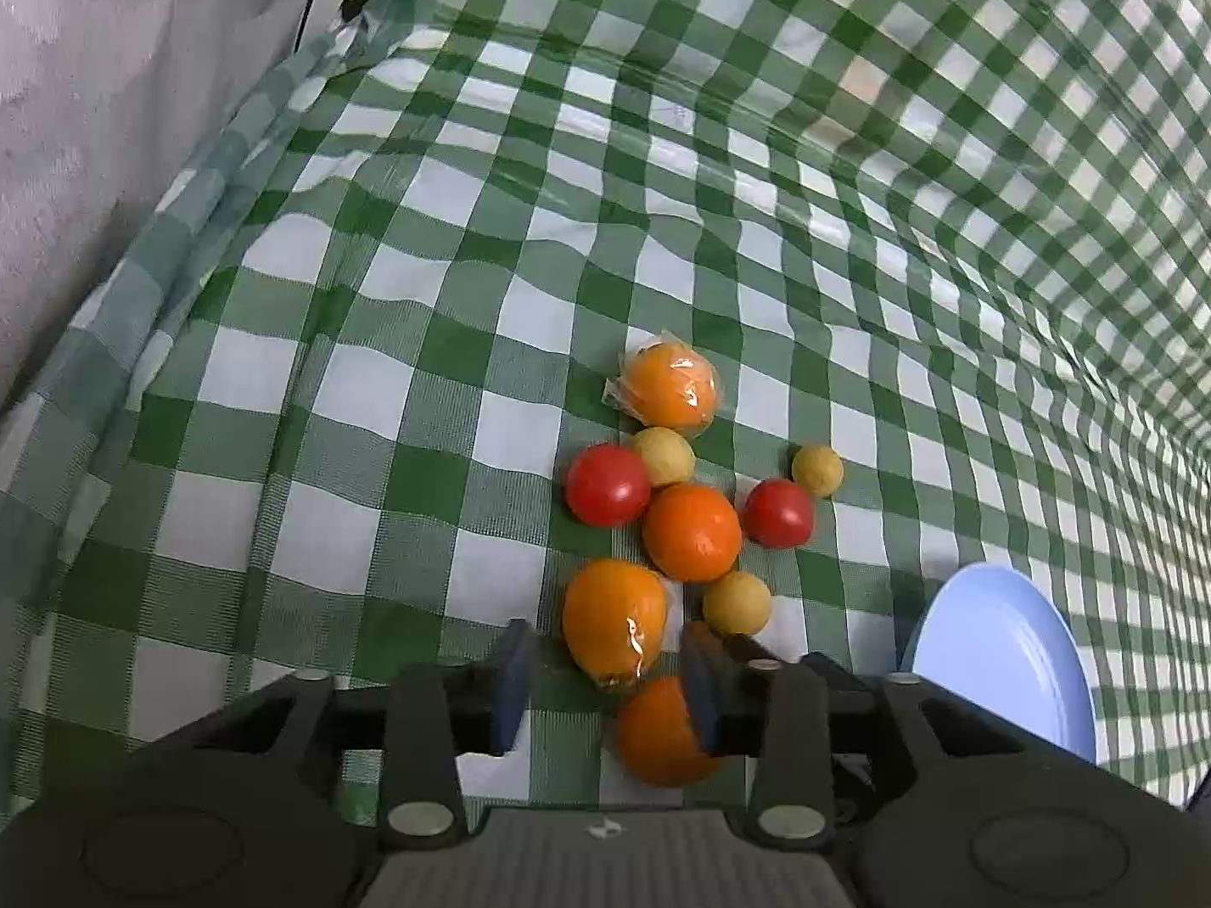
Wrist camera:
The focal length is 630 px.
1. Would you say the green-and-white checked cloth or the yellow fruit at (737, 603) is farther from the camera?
[1] the yellow fruit
[2] the green-and-white checked cloth
2
2. Before I do anything, I need to know how wide the orange at (691, 530) is.
[1] 38 mm
[2] 151 mm
[3] 76 mm
1
3. Give an estimate of the distance between the yellow fruit at (737, 603) and the blue plate at (992, 641).
[1] 95 mm
[2] 189 mm
2
4. What is the distance between the camera and the orange at (691, 530)?
[1] 477 mm
[2] 979 mm
[3] 232 mm
[4] 2009 mm
3
